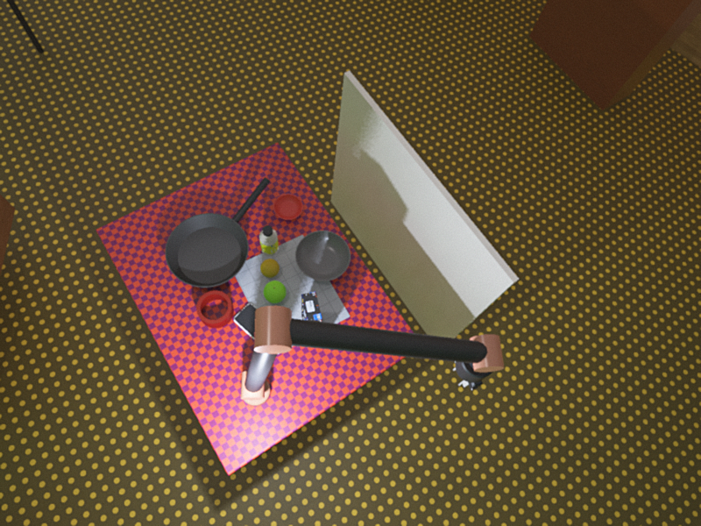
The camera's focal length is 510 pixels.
1. Tell me: the bottle at (269,241) or the spot at (460,375), which is nearer the camera?
The spot at (460,375).
2. Which is closest to the camera between the spot at (315,134) and the bowl at (287,206)?
The bowl at (287,206).
3. Depth reading at the pan at (209,246), in m?
1.55 m.
4. The bottle at (269,241) and the bowl at (287,206): distance, in m?
0.20 m.
5. Estimate the distance from the camera to the spot at (188,279). I need it in m.
1.49 m.
6. So how far is the pan at (209,246) from the spot at (189,219), in m?
0.10 m.
7. From the viewpoint of this shot, is the spot at (213,245) under 1 m away?
No.
